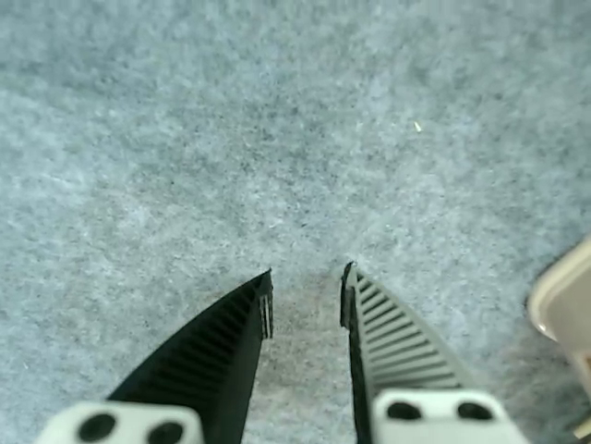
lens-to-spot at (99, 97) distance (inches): 4.3
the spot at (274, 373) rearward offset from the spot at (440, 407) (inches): 3.6
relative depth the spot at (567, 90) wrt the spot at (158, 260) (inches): -1.3
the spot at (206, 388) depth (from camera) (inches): 3.2
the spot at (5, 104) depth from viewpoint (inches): 4.4
